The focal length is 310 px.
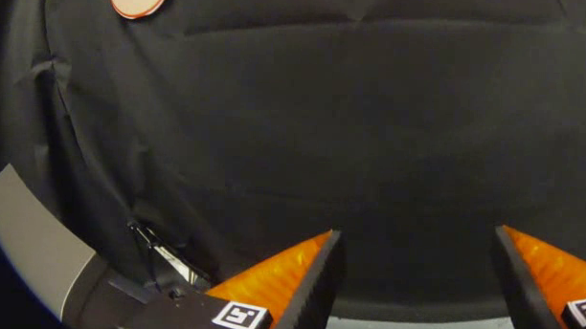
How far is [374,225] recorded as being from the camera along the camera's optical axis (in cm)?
61.6

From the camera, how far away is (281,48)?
45.7 centimetres

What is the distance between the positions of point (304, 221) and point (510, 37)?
0.575 meters

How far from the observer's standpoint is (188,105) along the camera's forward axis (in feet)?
2.000

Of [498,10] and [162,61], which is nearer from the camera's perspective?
[498,10]

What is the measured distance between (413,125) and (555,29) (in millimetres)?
287

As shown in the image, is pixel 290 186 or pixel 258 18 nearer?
pixel 258 18

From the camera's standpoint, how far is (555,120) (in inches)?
13.91

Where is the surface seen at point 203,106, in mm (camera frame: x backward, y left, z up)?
(-593, 187, 118)

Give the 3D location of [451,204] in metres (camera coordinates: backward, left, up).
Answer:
(-0.520, -0.286, -0.095)

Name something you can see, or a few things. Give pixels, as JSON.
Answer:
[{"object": "grey slanted panel", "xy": [36, 241]}]

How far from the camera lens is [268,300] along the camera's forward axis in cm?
10.1

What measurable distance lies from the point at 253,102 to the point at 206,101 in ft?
0.371

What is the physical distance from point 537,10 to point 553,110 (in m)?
0.191

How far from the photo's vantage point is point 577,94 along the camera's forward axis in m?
0.313

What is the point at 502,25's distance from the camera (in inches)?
12.11

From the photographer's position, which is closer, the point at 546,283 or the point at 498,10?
the point at 546,283

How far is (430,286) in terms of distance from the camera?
0.716m
